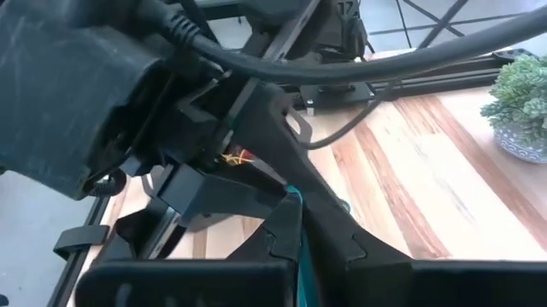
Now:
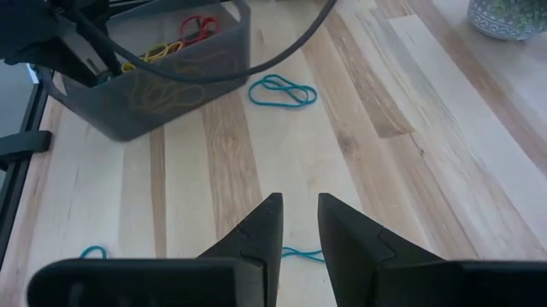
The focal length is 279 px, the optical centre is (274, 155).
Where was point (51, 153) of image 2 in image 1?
[107, 245]
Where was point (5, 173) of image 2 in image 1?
[66, 262]
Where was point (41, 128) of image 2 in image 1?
[102, 222]
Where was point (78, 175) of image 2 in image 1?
hidden
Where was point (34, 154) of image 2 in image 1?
[92, 246]
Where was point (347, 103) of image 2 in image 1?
[380, 219]
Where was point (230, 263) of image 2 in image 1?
on the gripper
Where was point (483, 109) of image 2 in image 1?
[523, 236]
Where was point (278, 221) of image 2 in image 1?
on the gripper
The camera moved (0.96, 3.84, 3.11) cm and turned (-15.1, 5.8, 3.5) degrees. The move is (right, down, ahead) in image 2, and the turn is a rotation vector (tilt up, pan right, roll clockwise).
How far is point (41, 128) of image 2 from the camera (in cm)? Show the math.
Match in image 1: (102, 222)
Lens distortion: small
With the camera's turn undone = (102, 222) rotated by (15.1, -5.8, -3.5) degrees = (70, 161)
Shift in y = 161 - 128 = 33 px
Pixels from centre = 161 - 155 = 6 px
Depth = (focal length × move down - pixels from centre × move ahead) / shift = (279 × 3.84 - 6 × 3.11) / 33 = (1071.36 - 18.66) / 33 = 1052.7 / 33 = 31.9 cm
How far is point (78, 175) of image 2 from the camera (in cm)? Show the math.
Match in image 1: hidden, so can't triangulate
Estimated depth ≈ 28.0 cm
